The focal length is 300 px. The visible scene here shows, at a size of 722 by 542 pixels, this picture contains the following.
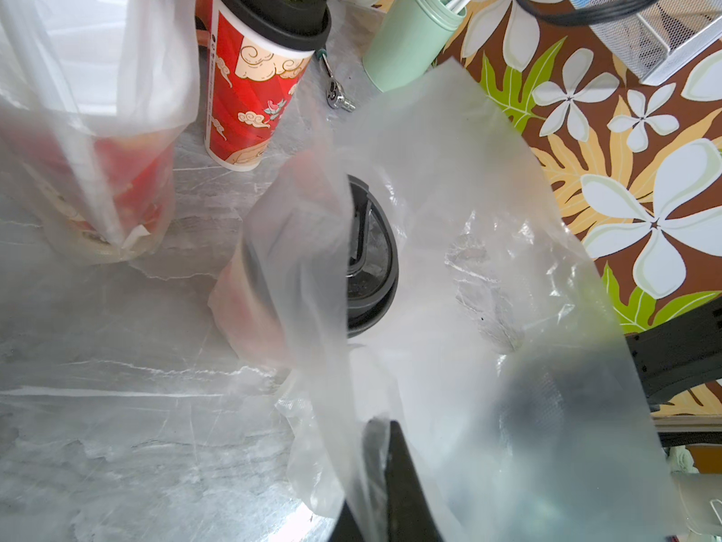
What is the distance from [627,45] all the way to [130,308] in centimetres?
69.2

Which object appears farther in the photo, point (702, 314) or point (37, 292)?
point (702, 314)

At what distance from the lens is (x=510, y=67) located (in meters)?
0.630

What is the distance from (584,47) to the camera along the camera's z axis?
0.526 metres

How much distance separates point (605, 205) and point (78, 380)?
0.793m

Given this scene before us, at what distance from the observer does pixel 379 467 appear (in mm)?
74

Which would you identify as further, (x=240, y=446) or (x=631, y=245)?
(x=631, y=245)

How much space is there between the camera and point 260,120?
0.941ft

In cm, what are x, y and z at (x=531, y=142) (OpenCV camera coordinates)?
(37.8, -26.6, 64.0)

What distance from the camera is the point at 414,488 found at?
0.068 m

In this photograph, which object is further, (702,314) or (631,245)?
(631,245)

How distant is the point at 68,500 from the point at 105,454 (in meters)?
0.026

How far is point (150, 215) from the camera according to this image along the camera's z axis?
0.232 metres

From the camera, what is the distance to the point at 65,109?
115mm

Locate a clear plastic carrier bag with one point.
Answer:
[465, 211]

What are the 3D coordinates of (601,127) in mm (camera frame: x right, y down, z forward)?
(456, -255, 540)

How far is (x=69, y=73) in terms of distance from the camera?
118 mm

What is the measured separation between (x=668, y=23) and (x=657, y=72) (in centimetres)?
12.3
